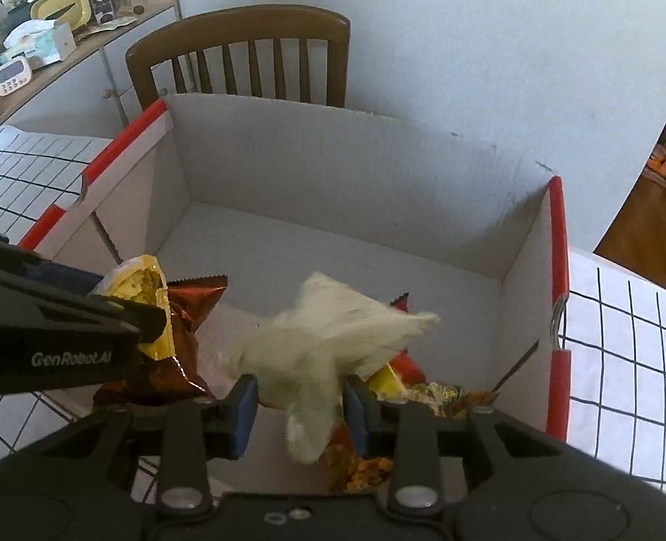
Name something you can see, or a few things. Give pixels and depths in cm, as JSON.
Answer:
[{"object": "pale green crinkled snack bag", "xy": [331, 333], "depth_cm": 13.8}]

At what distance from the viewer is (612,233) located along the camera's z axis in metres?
1.472

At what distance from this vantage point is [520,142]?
0.916 m

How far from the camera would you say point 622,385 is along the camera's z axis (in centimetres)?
23.8

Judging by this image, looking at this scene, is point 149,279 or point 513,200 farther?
point 513,200

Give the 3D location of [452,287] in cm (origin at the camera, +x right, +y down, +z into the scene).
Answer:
(9.0, 1.2, 28.8)

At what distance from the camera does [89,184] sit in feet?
0.686

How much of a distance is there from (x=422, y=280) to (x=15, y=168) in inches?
20.60

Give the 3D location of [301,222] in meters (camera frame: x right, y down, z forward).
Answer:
(-0.025, -0.039, 0.319)

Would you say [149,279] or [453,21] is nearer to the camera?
[149,279]

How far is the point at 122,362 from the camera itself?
0.111 m

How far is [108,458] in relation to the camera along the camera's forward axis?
0.060 m

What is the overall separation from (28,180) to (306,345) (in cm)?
46.2

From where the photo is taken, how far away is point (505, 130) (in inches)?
35.60

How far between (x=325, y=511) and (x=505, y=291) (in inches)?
10.01

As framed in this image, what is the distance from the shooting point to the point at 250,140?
270mm

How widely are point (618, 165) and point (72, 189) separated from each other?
1177 mm

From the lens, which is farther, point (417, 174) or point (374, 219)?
point (374, 219)
